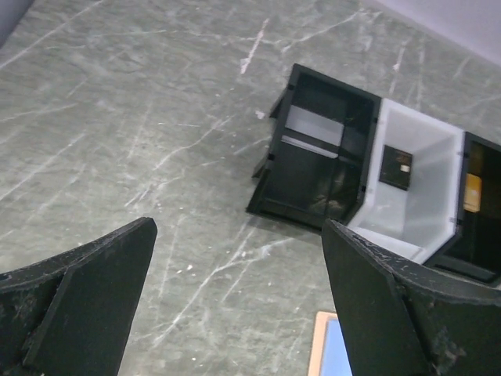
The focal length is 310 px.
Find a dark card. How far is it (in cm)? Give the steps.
Pixel: (397, 160)
Endpoints: (393, 186), (399, 149)
Size in pixels = √((399 − 393)² + (186 − 149)²) = 37 px
Actual size ≈ 5.7 cm
Depth = focal length × actual size / size in pixels = 310 × 5.7 / 37 = 47.8 cm
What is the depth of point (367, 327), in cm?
9.8
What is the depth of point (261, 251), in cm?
38.7
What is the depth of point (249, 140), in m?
0.41
